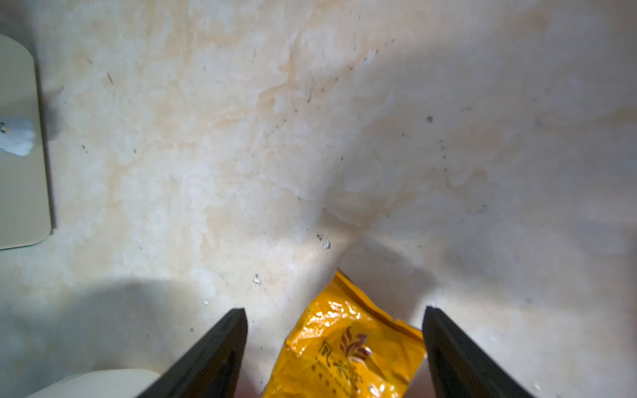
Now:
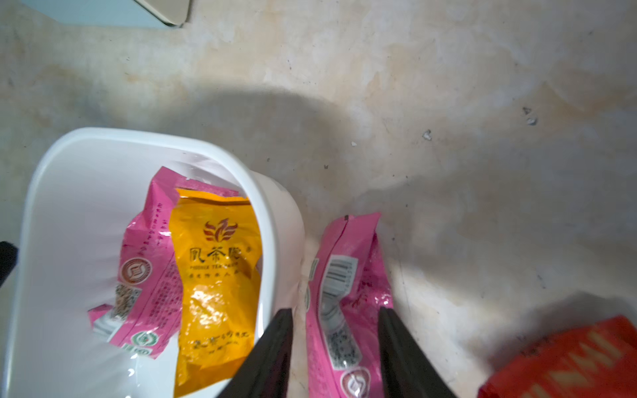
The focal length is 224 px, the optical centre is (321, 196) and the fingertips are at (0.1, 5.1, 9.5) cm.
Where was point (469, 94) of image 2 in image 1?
[275, 234]
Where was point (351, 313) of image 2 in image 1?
out of view
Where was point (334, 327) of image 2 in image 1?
out of view
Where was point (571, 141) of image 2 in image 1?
[361, 255]
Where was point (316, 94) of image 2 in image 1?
[165, 265]
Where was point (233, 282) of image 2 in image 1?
out of view
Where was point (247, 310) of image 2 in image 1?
out of view
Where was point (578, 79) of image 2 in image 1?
[346, 199]
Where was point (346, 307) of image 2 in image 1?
out of view
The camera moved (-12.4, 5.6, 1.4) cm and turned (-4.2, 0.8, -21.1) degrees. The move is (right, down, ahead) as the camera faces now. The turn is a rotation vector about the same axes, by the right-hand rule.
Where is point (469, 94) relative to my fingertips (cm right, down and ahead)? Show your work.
Match in image 1: (275, 234)
Lens distortion: small
Corrected for the turn = (275, 234) rotated by (4.2, -0.8, 21.1) degrees = (265, 198)
Shift in x = 265 - 469 = -204 px
Pixels from centre = 265 - 321 = -56 px
Depth = (focal length · move right - pixels from centre · move ahead) / shift = (224 · (-12.4) - (-56) · 1.4) / (-204) = (-2777.6 - (-78.4)) / (-204) = -2699.2 / (-204) = 13.2 cm
Right of the camera ≈ 8.8 cm
Down from the camera ≈ -5.7 cm
Offset = (right, down, depth) - fingertips = (8.8, -5.7, 13.2) - (0.1, 5.1, 9.5) = (8.7, -10.8, 3.7) cm
Between the fingers? no
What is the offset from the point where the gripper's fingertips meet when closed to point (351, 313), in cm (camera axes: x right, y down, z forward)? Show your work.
Match in image 1: out of view, so can't triangulate
Depth by eye ≈ 10.4 cm
Right of the camera ≈ 1.4 cm
Down from the camera ≈ 5.1 cm
Offset = (right, down, depth) - fingertips = (1.4, 5.1, 10.4) - (0.1, 5.1, 9.5) = (1.3, 0.0, 0.9) cm
Between the fingers? maybe
